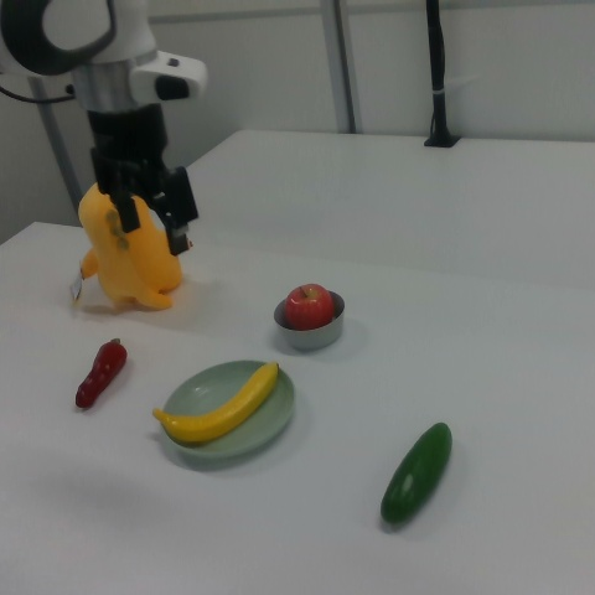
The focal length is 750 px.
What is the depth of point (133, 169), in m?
0.805
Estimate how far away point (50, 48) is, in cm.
63.0
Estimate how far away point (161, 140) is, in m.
0.788
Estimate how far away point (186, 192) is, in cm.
78.8
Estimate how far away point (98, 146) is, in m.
0.781
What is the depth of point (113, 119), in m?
0.756
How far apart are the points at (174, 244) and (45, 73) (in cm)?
23.4
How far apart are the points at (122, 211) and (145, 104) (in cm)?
15.5
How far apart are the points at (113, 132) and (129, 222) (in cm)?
15.1
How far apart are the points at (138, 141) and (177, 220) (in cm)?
8.8
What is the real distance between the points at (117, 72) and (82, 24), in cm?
7.5
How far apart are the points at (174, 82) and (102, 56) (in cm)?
7.0
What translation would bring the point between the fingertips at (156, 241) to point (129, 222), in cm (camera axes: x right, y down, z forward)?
-3.6, -2.3, 1.6
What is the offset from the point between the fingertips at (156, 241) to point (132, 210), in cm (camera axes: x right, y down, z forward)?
-3.2, -3.7, 1.3
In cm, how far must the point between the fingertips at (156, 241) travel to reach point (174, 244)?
5.2
